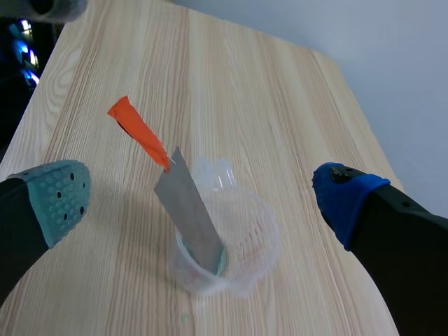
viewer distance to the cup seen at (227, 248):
30.7 centimetres
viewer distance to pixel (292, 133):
47.6 centimetres
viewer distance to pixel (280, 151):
43.9 centimetres
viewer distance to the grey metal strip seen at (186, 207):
22.3 centimetres
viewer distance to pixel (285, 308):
29.6 centimetres
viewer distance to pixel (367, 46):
66.6 centimetres
